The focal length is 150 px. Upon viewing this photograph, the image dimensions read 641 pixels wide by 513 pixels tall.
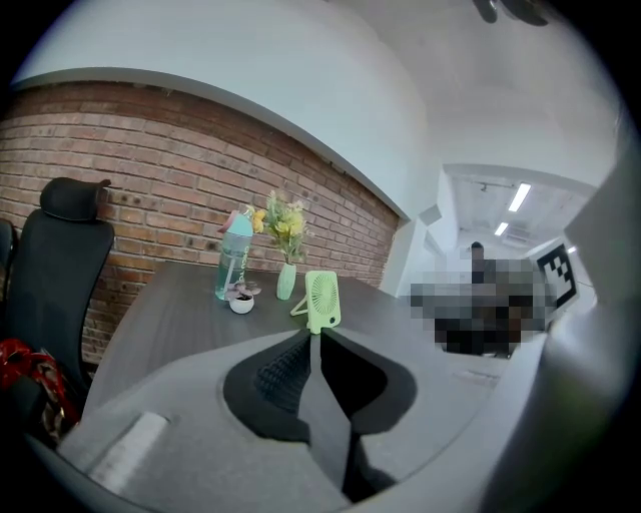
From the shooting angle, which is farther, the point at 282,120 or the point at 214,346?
the point at 282,120

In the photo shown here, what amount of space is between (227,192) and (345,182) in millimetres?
694

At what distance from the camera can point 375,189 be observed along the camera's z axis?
975 millimetres

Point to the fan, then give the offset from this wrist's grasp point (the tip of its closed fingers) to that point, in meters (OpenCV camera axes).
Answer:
[321, 300], offset (0.001, 0.071, 0.284)

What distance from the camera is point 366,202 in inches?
42.87

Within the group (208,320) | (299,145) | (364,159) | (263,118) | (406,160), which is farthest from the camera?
(406,160)

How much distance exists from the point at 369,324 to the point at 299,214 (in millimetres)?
446

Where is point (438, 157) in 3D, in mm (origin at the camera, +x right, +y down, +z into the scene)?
(1297, -1036, 1210)

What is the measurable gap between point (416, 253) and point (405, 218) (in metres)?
0.42

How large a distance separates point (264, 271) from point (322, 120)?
78.7 cm

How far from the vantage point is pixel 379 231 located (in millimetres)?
1284

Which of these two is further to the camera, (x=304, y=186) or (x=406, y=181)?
(x=406, y=181)

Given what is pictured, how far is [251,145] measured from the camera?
557 mm

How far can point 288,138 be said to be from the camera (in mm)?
640

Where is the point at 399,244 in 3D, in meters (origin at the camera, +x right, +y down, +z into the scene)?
(0.836, -0.090, 1.443)

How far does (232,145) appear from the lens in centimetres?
51.2

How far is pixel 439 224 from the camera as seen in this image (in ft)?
6.51

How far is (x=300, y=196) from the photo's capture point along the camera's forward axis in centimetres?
76.8
